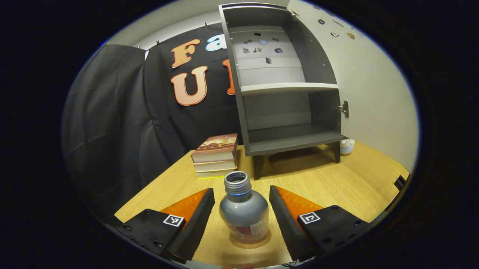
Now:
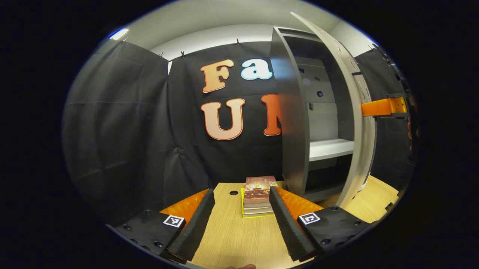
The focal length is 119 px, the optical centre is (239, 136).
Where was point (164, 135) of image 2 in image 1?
[140, 109]
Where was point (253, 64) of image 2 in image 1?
[217, 39]
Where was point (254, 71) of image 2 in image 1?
[218, 44]
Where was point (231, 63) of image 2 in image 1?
[197, 41]
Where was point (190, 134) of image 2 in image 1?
[163, 106]
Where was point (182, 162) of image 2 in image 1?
[157, 134]
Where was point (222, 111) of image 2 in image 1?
[188, 79]
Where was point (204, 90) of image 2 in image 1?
[173, 66]
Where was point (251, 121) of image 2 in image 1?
[214, 83]
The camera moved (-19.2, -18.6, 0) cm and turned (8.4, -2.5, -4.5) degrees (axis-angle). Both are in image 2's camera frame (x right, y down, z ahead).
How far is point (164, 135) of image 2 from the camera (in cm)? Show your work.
Same point in image 1: (140, 109)
Lens distortion: too large to triangulate
Depth by eye ≈ 76.7 cm
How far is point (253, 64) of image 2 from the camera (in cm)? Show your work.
Same point in image 1: (217, 39)
Lens distortion: too large to triangulate
Depth by eye ≈ 78.5 cm
